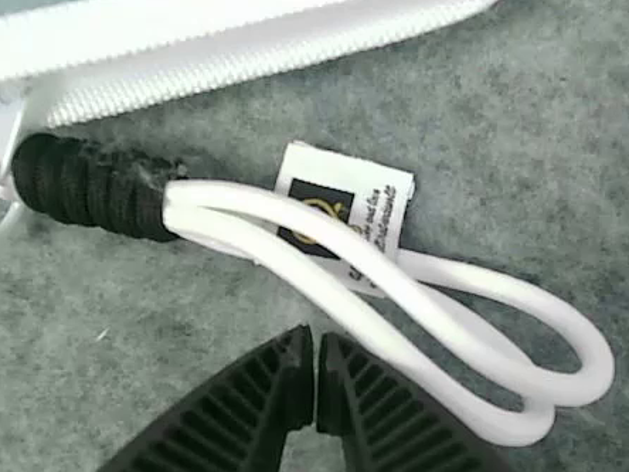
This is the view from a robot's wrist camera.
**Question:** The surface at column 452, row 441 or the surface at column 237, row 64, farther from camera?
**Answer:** surface at column 237, row 64

